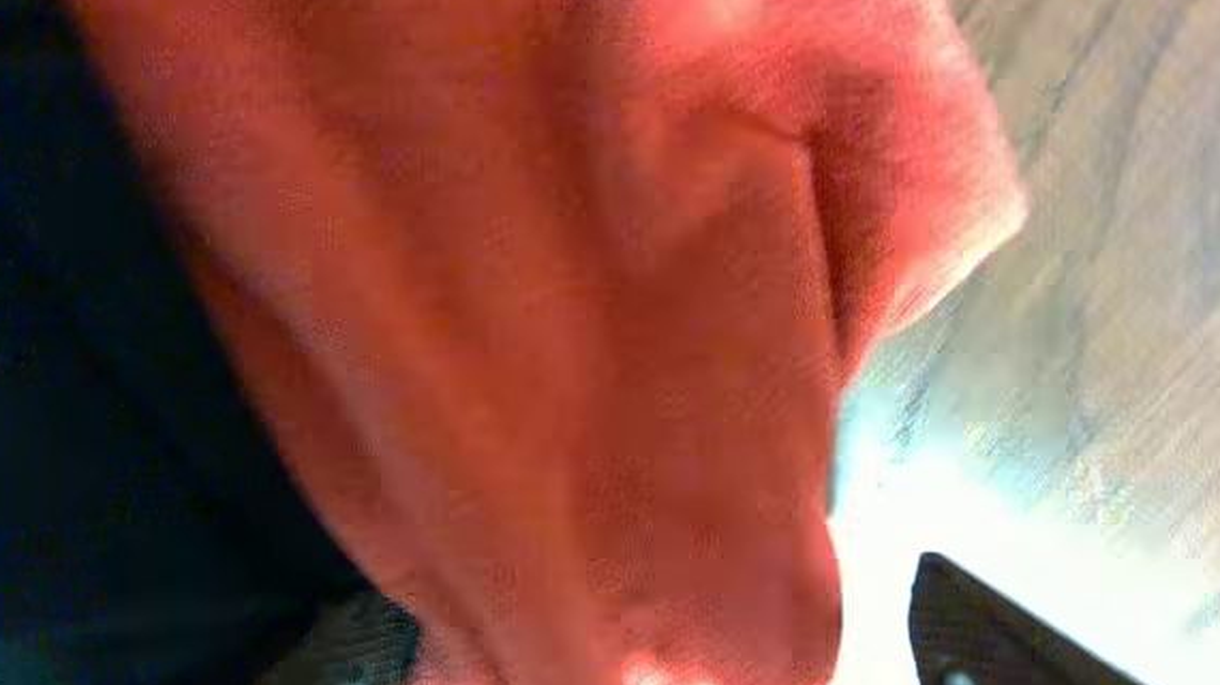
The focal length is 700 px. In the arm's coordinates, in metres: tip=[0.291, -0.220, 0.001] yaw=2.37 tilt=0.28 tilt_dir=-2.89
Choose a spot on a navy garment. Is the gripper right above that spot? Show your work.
Navy garment: pixel (157, 564)
Spot straight below the gripper: (641, 592)
Error right in the image ≈ -0.067 m
Error up in the image ≈ 0.006 m
Image right, in the arm's axes = (cos(yaw), sin(yaw)) = (cos(2.37), sin(2.37)) = (-0.717, 0.697)
Image up, in the arm's axes = (-sin(yaw), cos(yaw)) = (-0.697, -0.717)
Move = error right × image right + error up × image up = -0.067 × (-0.717, 0.697) + 0.006 × (-0.697, -0.717) = (0.044, -0.051) m
New position = tip + move = (0.291, -0.220) + (0.044, -0.051) = (0.335, -0.271) m
Length of the move = √(0.044² + (-0.051)²) = 0.067 m
Lined up (within 0.02 m)? 0.067 ≥ 0.02, so no
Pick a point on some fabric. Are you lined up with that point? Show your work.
Fabric: pixel (572, 204)
Spot straight below the gripper: (641, 592)
Error right in the image ≈ -0.009 m
Error up in the image ≈ 0.055 m
Image right, in the arm's axes = (cos(yaw), sin(yaw)) = (cos(2.37), sin(2.37)) = (-0.717, 0.697)
Image up, in the arm's axes = (-sin(yaw), cos(yaw)) = (-0.697, -0.717)
Move = error right × image right + error up × image up = -0.009 × (-0.717, 0.697) + 0.055 × (-0.697, -0.717) = (-0.032, -0.046) m
New position = tip + move = (0.291, -0.220) + (-0.032, -0.046) = (0.259, -0.266) m
Length of the move = √((-0.032)² + (-0.046)²) = 0.056 m
Lined up (within 0.02 m)? 0.056 ≥ 0.02, so no
